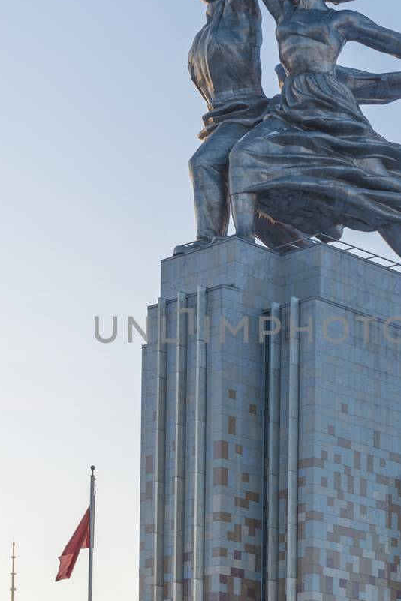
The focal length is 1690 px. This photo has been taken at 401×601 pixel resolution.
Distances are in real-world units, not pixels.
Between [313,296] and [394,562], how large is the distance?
10080 mm

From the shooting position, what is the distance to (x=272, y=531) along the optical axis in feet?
194

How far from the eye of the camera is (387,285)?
63.9 meters

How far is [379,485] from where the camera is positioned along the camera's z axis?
6111cm

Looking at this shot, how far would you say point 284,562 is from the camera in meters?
58.4

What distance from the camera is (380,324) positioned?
205ft

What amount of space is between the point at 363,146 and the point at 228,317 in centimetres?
974

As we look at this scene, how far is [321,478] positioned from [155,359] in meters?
7.88

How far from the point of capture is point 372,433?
61120mm

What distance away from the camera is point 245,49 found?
219 feet

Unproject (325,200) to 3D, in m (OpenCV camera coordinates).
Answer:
(4.78, -3.82, 64.68)

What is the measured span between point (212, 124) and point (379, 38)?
7.45m

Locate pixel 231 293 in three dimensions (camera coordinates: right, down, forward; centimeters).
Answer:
(112, -24, 6073)

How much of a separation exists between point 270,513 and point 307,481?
186 centimetres

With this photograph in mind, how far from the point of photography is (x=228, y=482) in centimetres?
5929

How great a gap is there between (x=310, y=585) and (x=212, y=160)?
56.2 feet

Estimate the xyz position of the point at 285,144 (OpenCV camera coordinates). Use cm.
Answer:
(323, -591, 6414)

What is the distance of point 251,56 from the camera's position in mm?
67184
